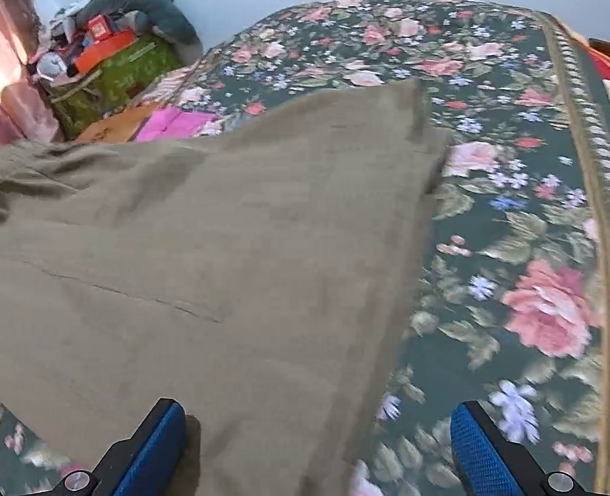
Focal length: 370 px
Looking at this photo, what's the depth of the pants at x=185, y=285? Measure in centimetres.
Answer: 17.6 cm
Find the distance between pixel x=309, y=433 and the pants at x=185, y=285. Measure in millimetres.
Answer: 97 mm
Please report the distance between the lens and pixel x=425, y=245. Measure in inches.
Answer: 8.4 in
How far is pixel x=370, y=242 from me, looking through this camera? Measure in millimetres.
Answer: 200 mm
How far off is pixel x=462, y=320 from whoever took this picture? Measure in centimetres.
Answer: 16.1 cm
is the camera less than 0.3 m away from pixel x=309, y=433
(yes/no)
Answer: yes
